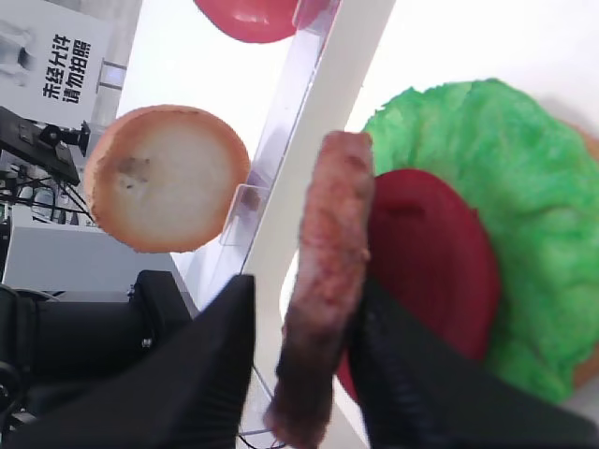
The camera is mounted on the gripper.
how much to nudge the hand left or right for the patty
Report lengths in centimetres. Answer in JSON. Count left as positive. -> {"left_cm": -0.6}
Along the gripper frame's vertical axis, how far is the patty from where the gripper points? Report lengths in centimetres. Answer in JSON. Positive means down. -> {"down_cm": -1.8}
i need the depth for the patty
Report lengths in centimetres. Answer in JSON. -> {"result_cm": 9.7}
